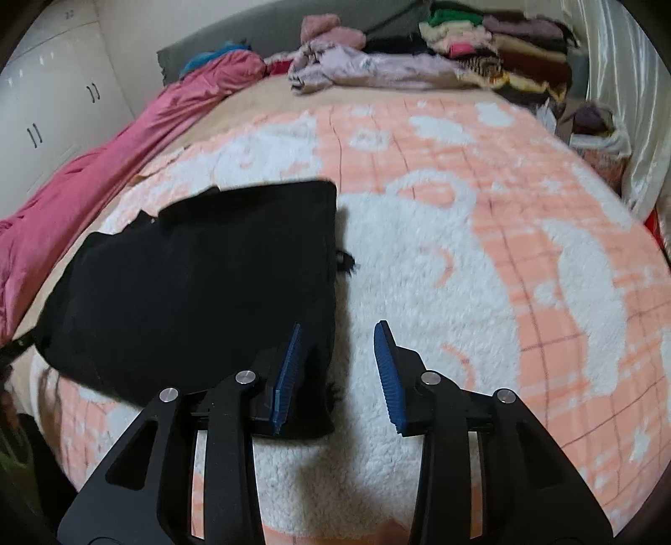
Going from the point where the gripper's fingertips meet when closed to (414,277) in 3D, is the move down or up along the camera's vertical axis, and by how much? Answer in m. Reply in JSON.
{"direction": "up", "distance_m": 0.029}

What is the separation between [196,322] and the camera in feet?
0.554

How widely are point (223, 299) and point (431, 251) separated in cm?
16.6

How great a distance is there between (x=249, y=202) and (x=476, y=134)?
14.16 inches

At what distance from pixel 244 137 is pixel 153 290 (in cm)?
38.4

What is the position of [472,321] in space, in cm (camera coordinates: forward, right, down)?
(15.1, 9.1, 3.5)

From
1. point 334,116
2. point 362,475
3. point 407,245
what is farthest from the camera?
point 334,116

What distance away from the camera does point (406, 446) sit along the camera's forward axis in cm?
11.2

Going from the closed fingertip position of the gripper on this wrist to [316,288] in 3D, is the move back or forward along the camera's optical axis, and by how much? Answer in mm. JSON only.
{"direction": "forward", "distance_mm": 44}

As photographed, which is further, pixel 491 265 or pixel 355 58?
pixel 355 58

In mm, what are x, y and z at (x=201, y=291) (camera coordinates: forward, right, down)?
(185, -106, 19)

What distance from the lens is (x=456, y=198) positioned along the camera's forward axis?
0.769 ft

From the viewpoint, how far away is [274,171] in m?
0.334

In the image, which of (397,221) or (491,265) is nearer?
(491,265)

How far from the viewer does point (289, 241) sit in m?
0.201

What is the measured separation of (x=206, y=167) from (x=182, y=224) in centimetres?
23.4

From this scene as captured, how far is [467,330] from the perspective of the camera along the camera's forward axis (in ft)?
0.486

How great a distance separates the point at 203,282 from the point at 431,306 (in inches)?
6.86

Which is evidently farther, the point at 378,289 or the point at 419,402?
the point at 378,289

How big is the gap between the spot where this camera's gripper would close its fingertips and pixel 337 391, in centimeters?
4.0

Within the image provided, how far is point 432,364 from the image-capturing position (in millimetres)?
140

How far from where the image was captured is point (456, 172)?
0.266m

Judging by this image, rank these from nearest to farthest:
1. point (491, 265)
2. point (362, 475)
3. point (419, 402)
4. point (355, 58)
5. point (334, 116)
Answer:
1. point (419, 402)
2. point (362, 475)
3. point (491, 265)
4. point (334, 116)
5. point (355, 58)

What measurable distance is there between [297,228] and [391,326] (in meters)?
0.107

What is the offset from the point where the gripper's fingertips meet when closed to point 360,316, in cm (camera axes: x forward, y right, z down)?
(4.8, 1.6, -0.3)

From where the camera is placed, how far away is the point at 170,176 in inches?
17.37

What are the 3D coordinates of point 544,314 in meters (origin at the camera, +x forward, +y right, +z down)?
(0.139, 0.151, 0.034)
